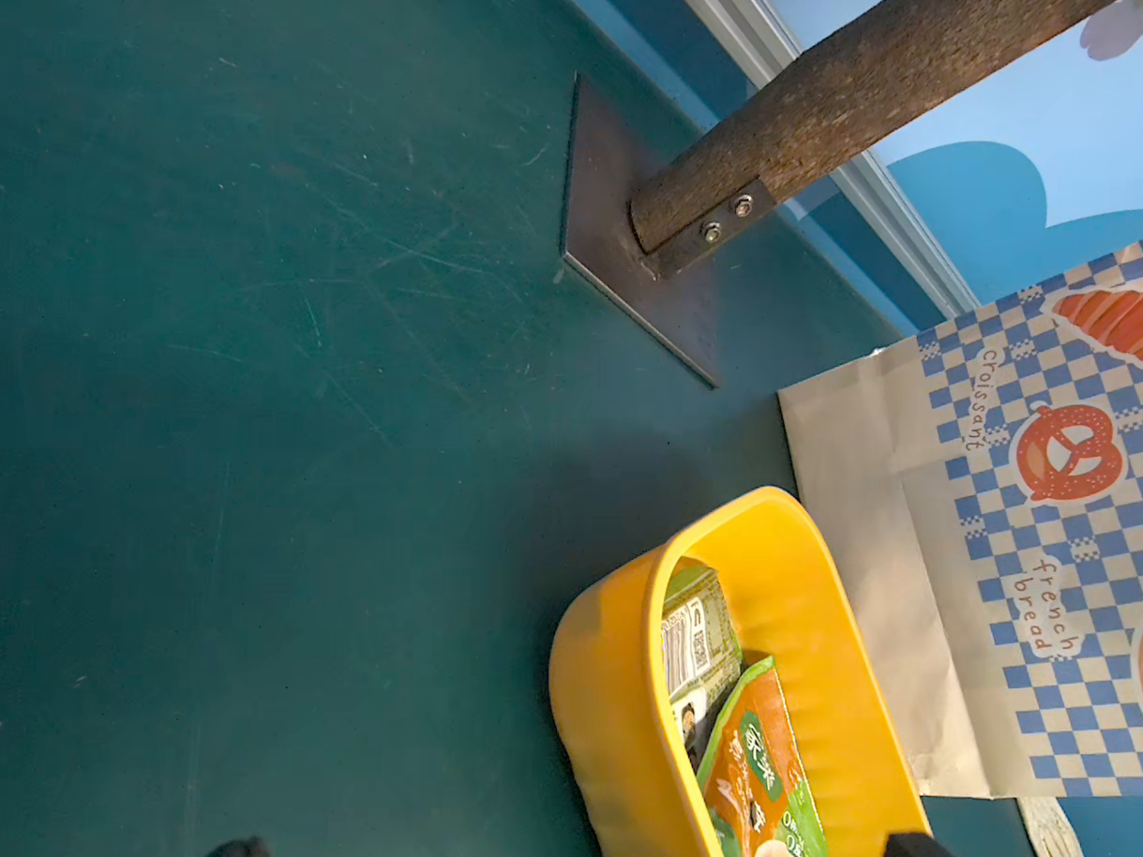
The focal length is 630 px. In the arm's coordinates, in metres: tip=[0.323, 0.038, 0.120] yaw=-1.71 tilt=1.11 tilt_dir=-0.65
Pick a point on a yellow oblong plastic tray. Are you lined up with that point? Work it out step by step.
Yellow oblong plastic tray: pixel (758, 540)
Going straight down, the gripper lands at: (295, 817)
Offset right in the picture ≈ 0.179 m
Offset up in the picture ≈ 0.104 m
Picture right, in the arm's axes = (cos(yaw), sin(yaw)) = (cos(-1.71), sin(-1.71)) = (-0.139, -0.990)
Picture up, in the arm's axes = (-sin(yaw), cos(yaw)) = (0.990, -0.139)
Move = offset right * picture right + offset up * picture up = 0.179 * (-0.139, -0.990) + 0.104 * (0.990, -0.139) = (0.078, -0.192) m
Target = tip + move = (0.323, 0.038) + (0.078, -0.192) = (0.401, -0.154) m
Distance to move = sqrt(0.078^2 + (-0.192)^2) = 0.207 m
Lined up (within 0.02 m)? 0.207 >= 0.02, so no
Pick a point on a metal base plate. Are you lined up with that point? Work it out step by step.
Metal base plate: pixel (670, 306)
Going straight down, the gripper lands at: (295, 817)
Offset right in the picture ≈ 0.170 m
Offset up in the picture ≈ 0.246 m
Picture right, in the arm's axes = (cos(yaw), sin(yaw)) = (cos(-1.71), sin(-1.71)) = (-0.139, -0.990)
Picture up, in the arm's axes = (-sin(yaw), cos(yaw)) = (0.990, -0.139)
Move = offset right * picture right + offset up * picture up = 0.170 * (-0.139, -0.990) + 0.246 * (0.990, -0.139) = (0.220, -0.202) m
Target = tip + move = (0.323, 0.038) + (0.220, -0.202) = (0.543, -0.164) m
Distance to move = sqrt(0.220^2 + (-0.202)^2) = 0.299 m
Lined up (within 0.02 m)? 0.299 >= 0.02, so no
